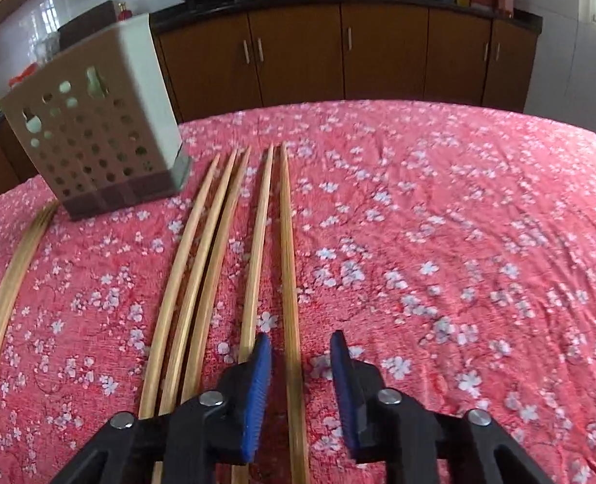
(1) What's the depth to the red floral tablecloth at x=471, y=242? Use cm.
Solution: The red floral tablecloth at x=471, y=242 sits about 16 cm away.
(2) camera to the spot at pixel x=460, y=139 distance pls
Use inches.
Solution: That's 10 in.
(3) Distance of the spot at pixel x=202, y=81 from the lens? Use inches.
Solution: Its depth is about 44 in.
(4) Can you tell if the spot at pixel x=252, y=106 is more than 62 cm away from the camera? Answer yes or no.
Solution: yes
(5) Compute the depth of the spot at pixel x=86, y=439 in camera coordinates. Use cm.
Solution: 10 cm.
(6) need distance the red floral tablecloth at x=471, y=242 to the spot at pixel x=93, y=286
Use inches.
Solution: Roughly 10 in.
